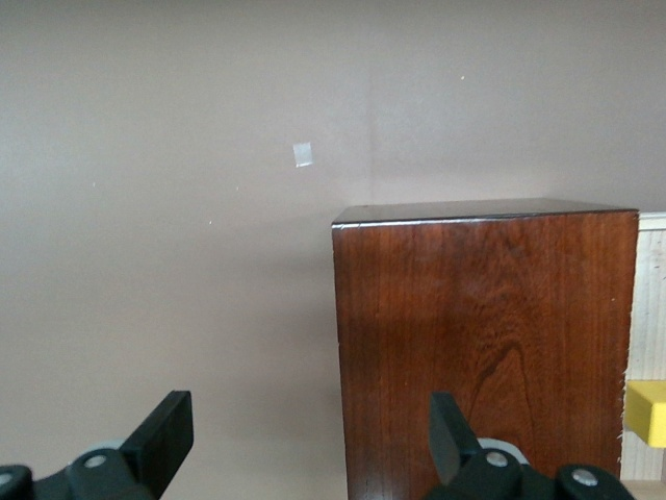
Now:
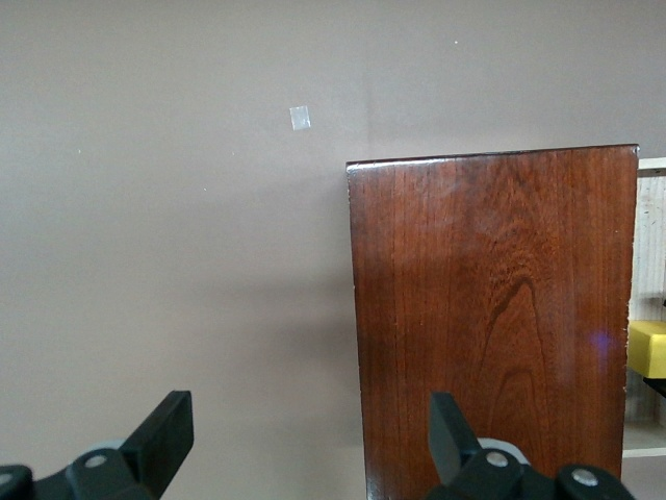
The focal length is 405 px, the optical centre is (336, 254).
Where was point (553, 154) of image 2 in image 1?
[545, 219]
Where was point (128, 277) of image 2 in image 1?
[138, 304]
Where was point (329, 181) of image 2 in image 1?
[331, 217]
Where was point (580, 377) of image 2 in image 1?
[571, 445]
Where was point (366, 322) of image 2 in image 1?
[350, 379]
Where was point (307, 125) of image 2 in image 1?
[310, 162]
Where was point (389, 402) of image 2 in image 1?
[373, 457]
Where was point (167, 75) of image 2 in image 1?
[174, 112]
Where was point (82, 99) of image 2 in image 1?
[96, 135]
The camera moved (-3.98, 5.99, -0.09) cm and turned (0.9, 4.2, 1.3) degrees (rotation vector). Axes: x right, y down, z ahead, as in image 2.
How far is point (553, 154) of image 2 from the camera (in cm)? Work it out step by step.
Match in image 1: (545, 219)
Lens distortion: small
With the camera's turn undone = (545, 219) rotated by (-0.9, -4.2, -1.3) degrees = (508, 222)
Shift in y = 222 - 154 = 68 px
Pixels from centre = 222 - 254 = -32 px
Depth = (focal length × move down - pixels from centre × move ahead) / shift = (405 × 5.99 - (-32) × (-0.09)) / 68 = (2425.95 - 2.88) / 68 = 2423.07 / 68 = 35.6 cm
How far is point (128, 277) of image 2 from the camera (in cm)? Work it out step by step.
Match in image 1: (138, 304)
Lens distortion: small
With the camera's turn undone = (138, 304) rotated by (-0.9, -4.2, -1.3) degrees = (101, 318)
Shift in y = 318 - 277 = 41 px
Pixels from centre = 318 - 254 = 64 px
Depth = (focal length × move down - pixels from centre × move ahead) / shift = (405 × 5.99 - 64 × (-0.09)) / 41 = (2425.95 - (-5.76)) / 41 = 2431.71 / 41 = 59.3 cm
